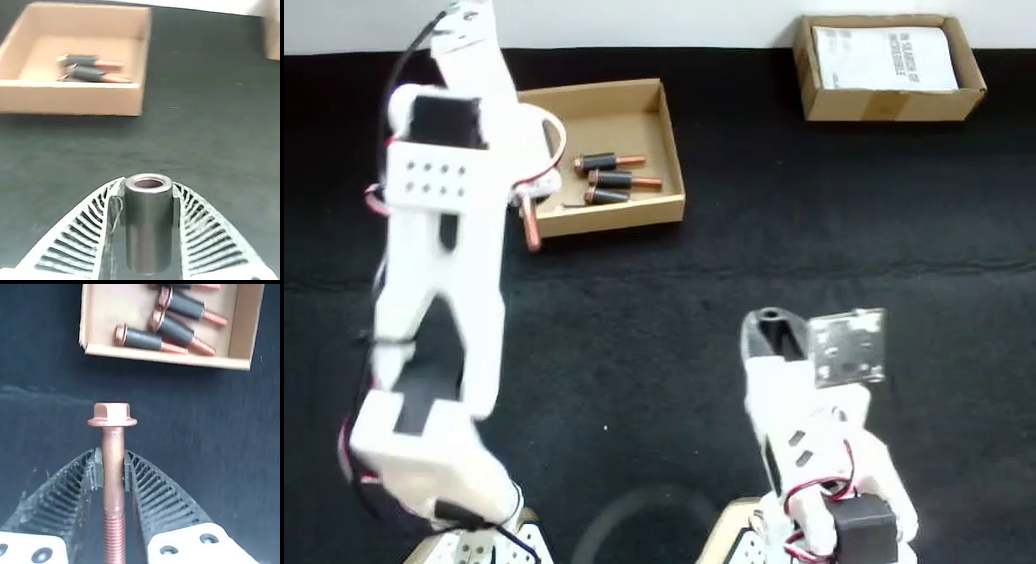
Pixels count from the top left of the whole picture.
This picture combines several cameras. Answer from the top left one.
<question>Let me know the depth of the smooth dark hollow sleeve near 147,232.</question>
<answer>Around 12.1 centimeters</answer>
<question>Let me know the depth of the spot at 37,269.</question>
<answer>Around 8.3 centimeters</answer>
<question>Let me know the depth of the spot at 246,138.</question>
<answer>Around 30.6 centimeters</answer>
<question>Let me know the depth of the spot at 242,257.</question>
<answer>Around 8.6 centimeters</answer>
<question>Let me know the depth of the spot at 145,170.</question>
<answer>Around 28.8 centimeters</answer>
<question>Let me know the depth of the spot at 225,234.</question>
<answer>Around 9.4 centimeters</answer>
